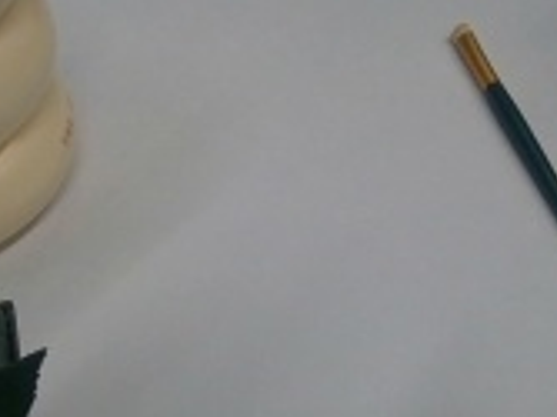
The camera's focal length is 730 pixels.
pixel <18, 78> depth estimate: 20.3 cm
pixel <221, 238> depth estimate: 24.0 cm
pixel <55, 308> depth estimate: 21.7 cm
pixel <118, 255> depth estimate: 23.3 cm
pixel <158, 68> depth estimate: 30.4 cm
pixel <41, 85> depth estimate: 21.5 cm
